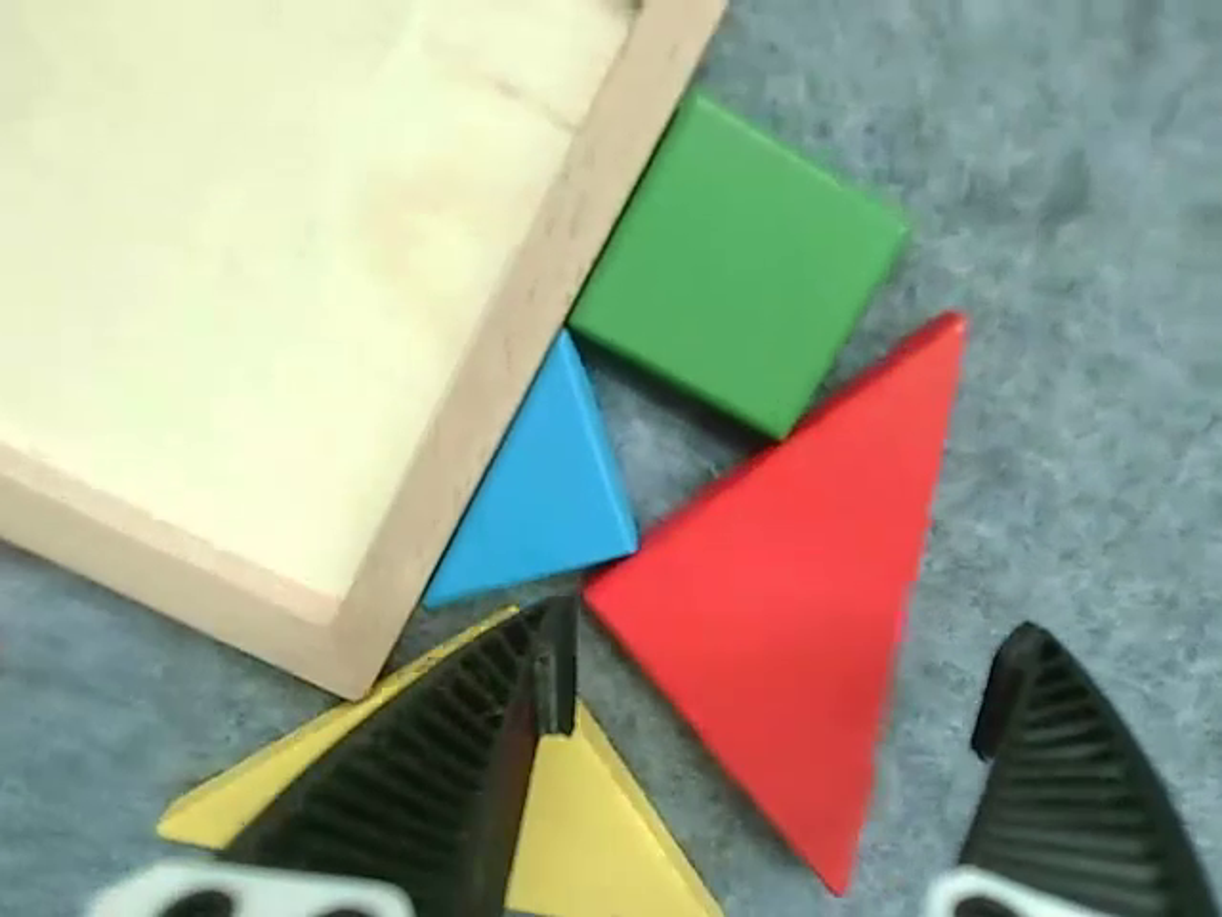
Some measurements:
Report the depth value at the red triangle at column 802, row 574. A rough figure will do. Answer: 5 inches
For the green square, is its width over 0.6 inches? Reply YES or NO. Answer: YES
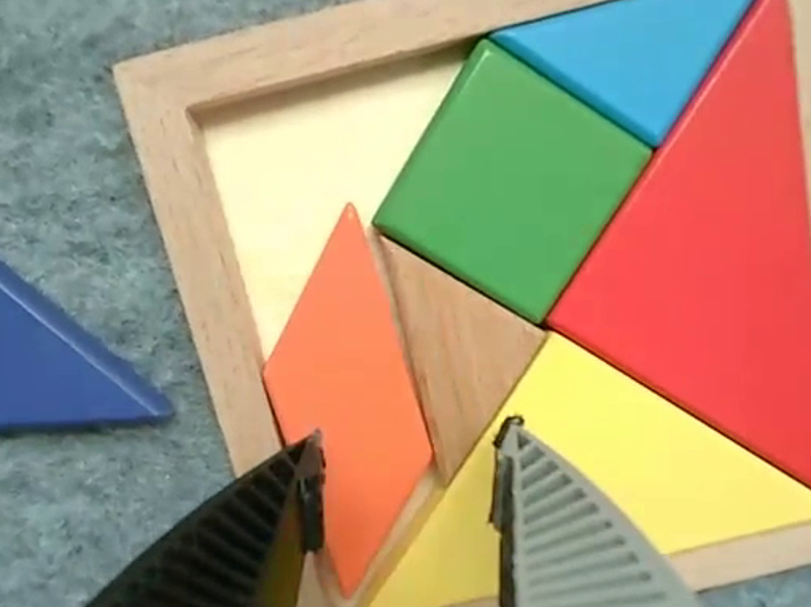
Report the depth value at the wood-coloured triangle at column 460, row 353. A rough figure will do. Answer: 5 inches
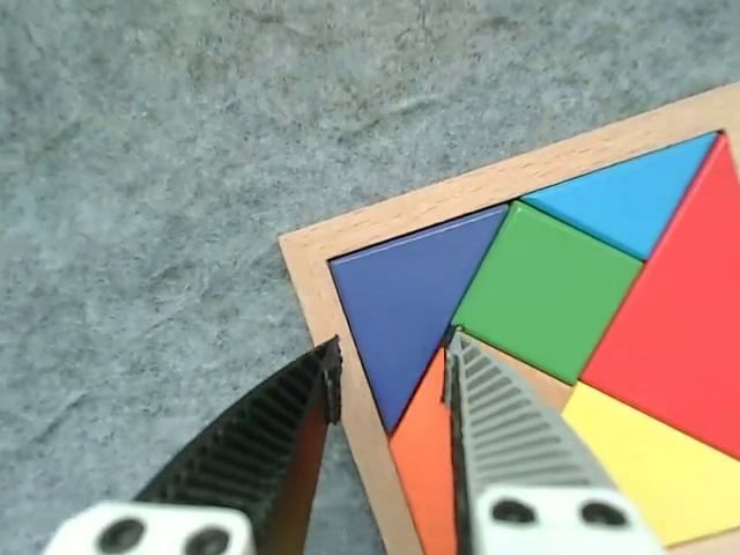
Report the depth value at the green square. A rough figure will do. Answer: 5 inches
